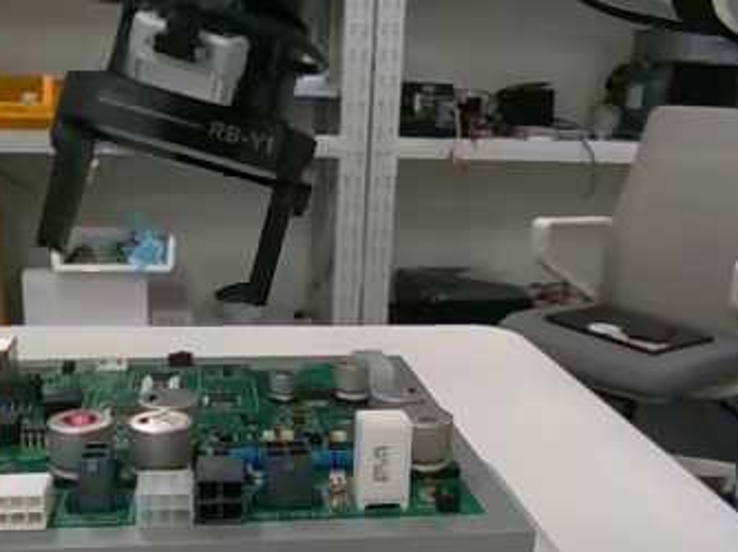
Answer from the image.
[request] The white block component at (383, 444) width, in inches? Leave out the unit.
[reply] 0.6
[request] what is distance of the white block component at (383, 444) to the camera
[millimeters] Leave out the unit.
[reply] 229
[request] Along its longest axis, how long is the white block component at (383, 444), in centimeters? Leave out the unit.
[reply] 2.5
